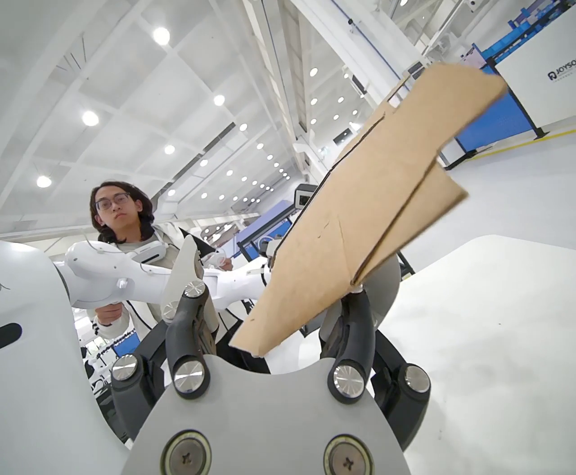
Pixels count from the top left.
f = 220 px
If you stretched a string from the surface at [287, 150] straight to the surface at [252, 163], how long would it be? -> 1023 mm.
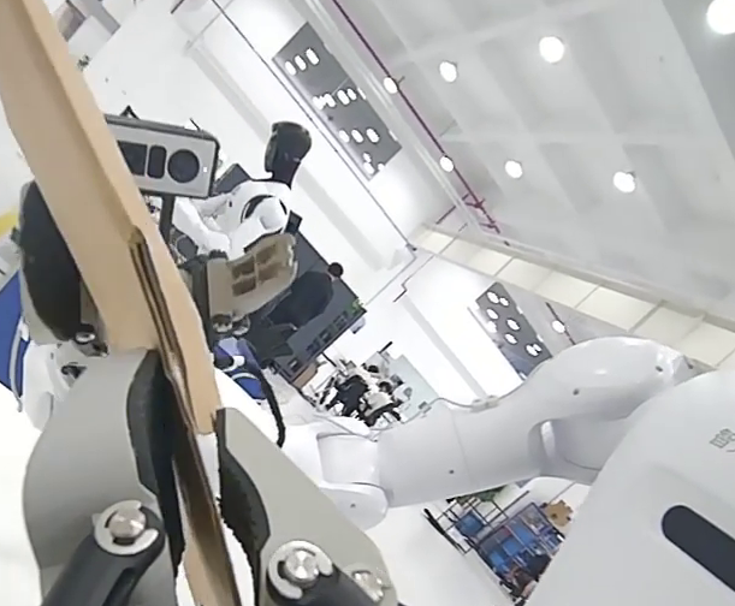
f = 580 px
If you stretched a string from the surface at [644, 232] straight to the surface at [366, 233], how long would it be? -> 2853 mm.
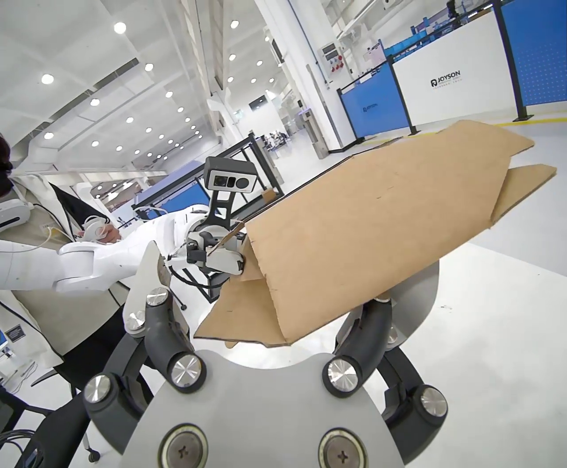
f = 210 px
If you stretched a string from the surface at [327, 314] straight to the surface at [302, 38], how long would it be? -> 4545 mm.
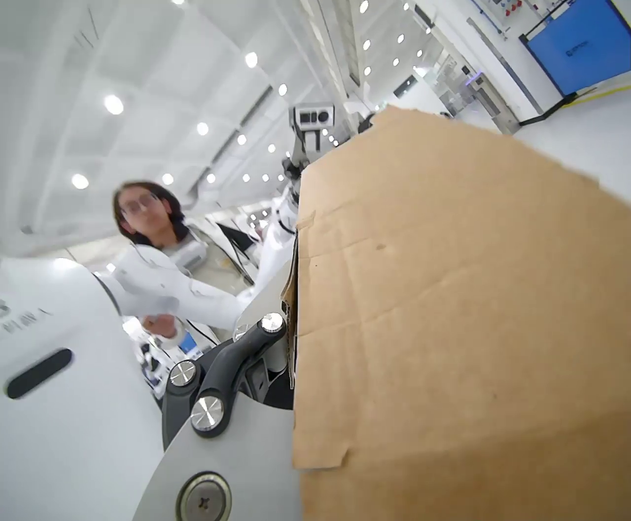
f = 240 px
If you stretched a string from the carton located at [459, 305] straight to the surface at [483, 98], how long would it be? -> 4889 mm.
